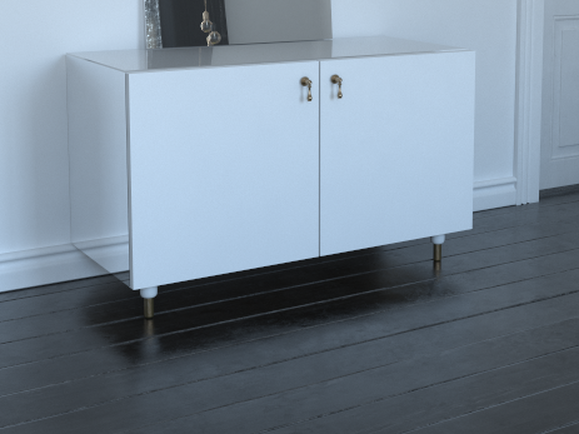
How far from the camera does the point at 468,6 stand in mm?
4224

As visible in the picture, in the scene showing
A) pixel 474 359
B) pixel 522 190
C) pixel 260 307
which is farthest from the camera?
pixel 522 190

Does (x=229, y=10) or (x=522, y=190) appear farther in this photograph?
(x=522, y=190)

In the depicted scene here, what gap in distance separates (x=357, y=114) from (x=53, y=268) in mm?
1086

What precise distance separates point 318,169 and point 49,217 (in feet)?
2.90

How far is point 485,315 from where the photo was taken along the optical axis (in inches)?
129

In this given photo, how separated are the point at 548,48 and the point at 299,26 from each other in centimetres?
127

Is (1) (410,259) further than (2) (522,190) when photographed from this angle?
No

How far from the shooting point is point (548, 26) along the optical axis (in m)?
4.51

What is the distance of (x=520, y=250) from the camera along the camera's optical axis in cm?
390

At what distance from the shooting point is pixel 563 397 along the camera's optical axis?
107 inches

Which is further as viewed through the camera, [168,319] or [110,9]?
[110,9]

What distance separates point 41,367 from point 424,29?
1961mm

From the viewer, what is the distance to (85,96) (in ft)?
11.1

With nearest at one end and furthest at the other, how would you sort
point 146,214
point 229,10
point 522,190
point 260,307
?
point 146,214 → point 260,307 → point 229,10 → point 522,190

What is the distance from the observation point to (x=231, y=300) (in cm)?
346

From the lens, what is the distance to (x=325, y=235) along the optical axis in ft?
11.4

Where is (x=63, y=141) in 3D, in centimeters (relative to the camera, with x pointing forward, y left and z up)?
(358, 71, 24)

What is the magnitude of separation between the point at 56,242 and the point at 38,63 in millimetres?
579

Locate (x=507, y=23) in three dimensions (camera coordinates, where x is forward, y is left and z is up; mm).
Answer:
(4337, -875, 776)

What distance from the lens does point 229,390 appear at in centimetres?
281

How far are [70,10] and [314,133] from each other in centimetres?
87

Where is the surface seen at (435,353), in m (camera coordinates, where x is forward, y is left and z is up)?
(3.01, -0.39, -0.36)
